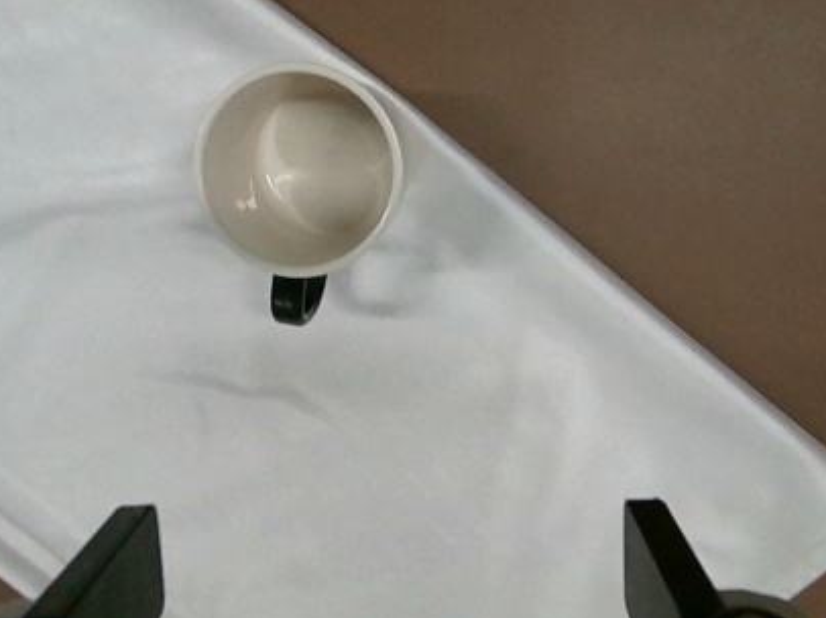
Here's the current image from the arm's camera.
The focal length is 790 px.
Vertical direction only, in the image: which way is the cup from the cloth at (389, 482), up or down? up
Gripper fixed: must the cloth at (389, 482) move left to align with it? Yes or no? No
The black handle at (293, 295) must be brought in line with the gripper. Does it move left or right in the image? right
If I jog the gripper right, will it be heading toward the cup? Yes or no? No
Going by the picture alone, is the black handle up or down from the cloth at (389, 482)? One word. up
